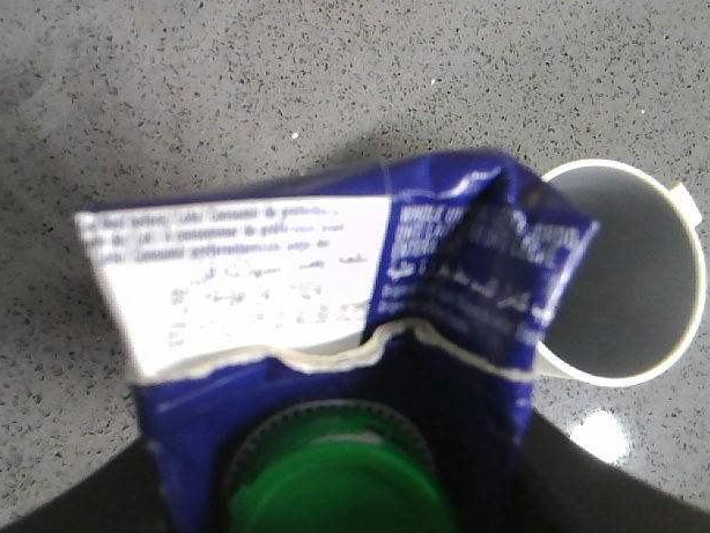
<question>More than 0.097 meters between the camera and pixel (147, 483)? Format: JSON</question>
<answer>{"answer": false}</answer>
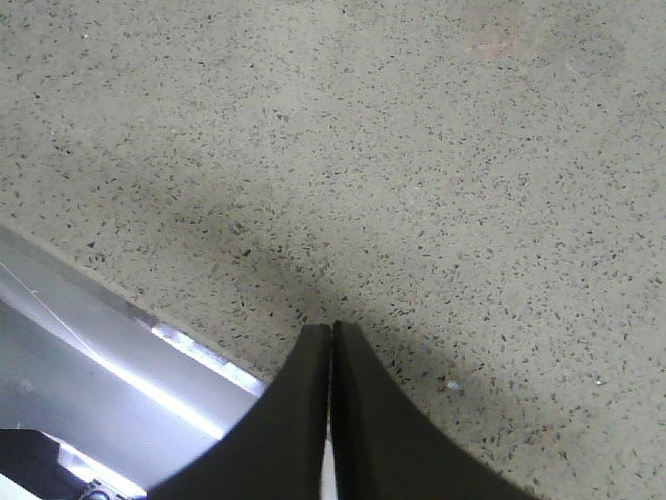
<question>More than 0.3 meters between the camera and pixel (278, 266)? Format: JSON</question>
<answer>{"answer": false}</answer>
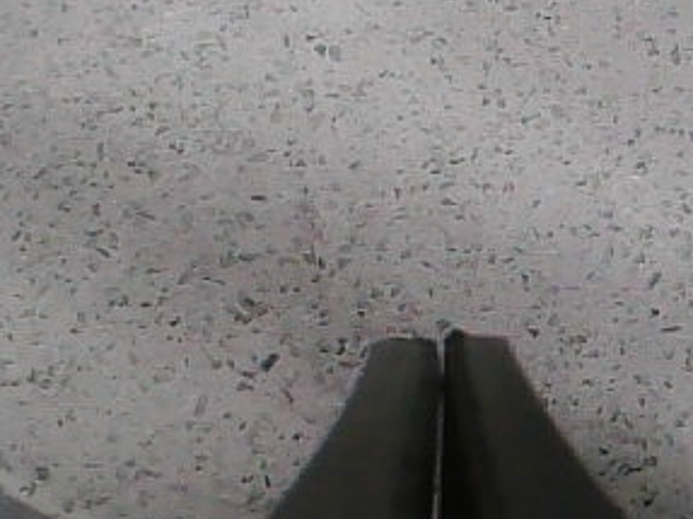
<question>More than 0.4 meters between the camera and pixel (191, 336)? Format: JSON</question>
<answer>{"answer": false}</answer>
